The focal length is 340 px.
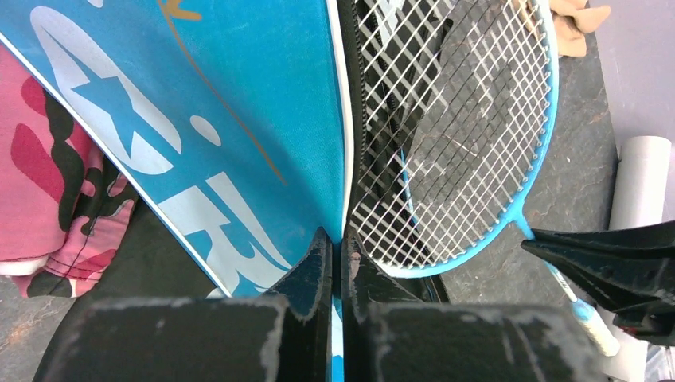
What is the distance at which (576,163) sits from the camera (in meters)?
0.555

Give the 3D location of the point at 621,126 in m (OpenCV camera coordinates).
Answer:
(0.502, -0.118, 0.615)

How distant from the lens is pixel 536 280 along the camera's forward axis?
49.6 centimetres

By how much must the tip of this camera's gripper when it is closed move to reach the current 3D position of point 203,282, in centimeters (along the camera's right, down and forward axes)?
(-10.8, 5.2, 11.9)

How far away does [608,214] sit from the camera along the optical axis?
0.590m

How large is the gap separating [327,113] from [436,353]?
0.082 m

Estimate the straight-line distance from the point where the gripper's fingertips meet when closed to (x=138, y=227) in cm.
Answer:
18.7

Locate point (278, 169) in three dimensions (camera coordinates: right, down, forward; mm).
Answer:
(-25, -9, 133)

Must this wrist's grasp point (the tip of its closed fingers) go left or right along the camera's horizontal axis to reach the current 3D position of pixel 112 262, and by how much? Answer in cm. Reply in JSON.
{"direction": "left", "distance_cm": 16.5}

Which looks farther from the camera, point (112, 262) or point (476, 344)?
point (112, 262)

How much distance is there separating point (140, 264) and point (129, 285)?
0.63 inches

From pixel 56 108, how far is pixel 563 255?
37.1cm

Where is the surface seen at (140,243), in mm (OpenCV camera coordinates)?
(-151, 38, 255)

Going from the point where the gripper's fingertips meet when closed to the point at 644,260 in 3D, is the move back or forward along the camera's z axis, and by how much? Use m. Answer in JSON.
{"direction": "forward", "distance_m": 0.058}

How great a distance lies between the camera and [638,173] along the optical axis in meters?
0.555

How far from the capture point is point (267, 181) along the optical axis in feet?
0.478

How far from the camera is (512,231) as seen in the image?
47.9cm

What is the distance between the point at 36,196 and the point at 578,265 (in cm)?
37.3

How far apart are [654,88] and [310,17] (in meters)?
0.729

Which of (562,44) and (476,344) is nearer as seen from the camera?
(476,344)

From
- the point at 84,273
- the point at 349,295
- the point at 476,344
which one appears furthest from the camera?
the point at 84,273

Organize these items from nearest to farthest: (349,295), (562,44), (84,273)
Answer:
(349,295), (84,273), (562,44)

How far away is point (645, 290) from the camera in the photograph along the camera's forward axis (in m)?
0.197

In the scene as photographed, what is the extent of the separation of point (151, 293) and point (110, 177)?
0.094m

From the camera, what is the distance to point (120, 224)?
0.254 metres

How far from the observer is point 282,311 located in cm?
3.4
